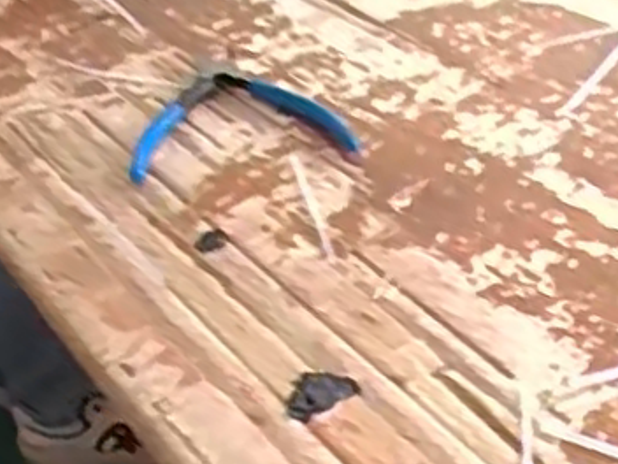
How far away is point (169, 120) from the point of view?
26.12 inches

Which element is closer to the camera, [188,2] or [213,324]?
[213,324]

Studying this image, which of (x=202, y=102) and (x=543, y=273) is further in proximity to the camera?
(x=202, y=102)

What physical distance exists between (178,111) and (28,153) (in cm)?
9.2

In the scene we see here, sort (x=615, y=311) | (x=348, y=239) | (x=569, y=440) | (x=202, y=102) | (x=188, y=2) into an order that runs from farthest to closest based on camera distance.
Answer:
(x=188, y=2) > (x=202, y=102) > (x=348, y=239) > (x=615, y=311) > (x=569, y=440)

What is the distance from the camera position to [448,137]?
639 mm

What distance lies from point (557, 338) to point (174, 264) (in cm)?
19.3

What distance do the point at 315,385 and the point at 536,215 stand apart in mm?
166

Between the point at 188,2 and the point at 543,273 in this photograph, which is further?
the point at 188,2

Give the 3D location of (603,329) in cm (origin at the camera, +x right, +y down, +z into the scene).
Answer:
(13.3, 4.4, 49.9)

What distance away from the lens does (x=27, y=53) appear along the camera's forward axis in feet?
2.460

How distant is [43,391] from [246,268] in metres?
0.667

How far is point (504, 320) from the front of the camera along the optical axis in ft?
1.679

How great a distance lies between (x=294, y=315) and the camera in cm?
52.3

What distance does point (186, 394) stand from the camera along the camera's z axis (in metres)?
0.483

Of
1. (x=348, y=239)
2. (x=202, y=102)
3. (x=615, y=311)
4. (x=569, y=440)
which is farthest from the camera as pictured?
(x=202, y=102)

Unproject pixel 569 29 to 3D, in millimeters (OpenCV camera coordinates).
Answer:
(174, -136, 741)

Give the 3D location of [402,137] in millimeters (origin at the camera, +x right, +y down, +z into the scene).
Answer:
(54, -54, 641)

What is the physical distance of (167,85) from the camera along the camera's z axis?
0.713m

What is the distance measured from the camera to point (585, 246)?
550 mm

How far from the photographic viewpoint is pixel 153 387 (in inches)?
19.09

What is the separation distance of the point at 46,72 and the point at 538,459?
1.425 ft

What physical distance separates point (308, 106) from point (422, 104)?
0.229ft
